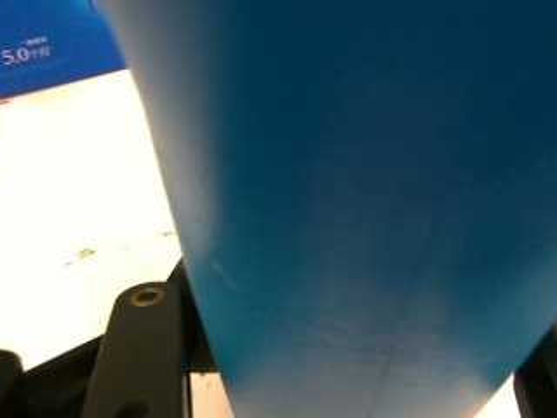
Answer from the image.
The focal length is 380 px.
How far away from the viewer does point [68, 251] sit?
[A] 3.8 inches
[B] 1.8 inches
[C] 8.3 inches
-> [C]
How far away from the viewer does the bottle at [383, 201] sit?
[A] 1.7 inches
[B] 0.4 inches
[C] 0.2 inches
[D] 0.8 inches
-> [A]
How far away from the viewer does point [402, 260] sit?
[A] 1.9 inches
[B] 0.4 inches
[C] 0.6 inches
[D] 1.1 inches
-> [A]
How far away from the viewer does point [387, 396] sit?
[A] 4.1 inches
[B] 5.9 inches
[C] 2.8 inches
[D] 1.9 inches
-> [C]
How far away from the viewer does point [274, 371] sit?
[A] 2.8 inches
[B] 5.1 inches
-> [A]
